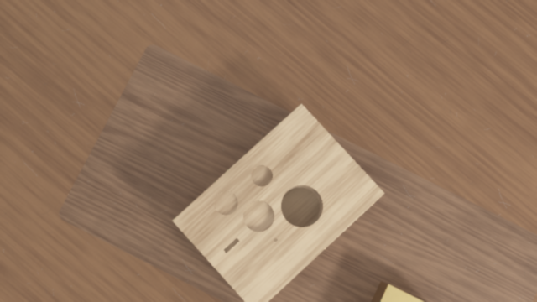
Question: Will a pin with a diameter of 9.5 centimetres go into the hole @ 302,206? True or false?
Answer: False

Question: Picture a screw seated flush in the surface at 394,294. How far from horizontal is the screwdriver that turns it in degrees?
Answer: 90

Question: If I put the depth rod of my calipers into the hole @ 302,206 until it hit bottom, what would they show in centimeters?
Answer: 4.4

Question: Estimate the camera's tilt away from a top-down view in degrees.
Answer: 6

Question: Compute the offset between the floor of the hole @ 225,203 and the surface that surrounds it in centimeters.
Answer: 0.3

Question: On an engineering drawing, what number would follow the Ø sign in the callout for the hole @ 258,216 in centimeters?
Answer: 3.6

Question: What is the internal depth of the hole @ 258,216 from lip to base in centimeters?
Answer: 0.7

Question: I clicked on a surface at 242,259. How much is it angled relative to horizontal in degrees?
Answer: 0

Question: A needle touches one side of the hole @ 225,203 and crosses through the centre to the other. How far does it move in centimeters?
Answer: 2.8

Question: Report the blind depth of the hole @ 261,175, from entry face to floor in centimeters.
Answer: 0.8

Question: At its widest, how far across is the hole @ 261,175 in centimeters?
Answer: 2.5

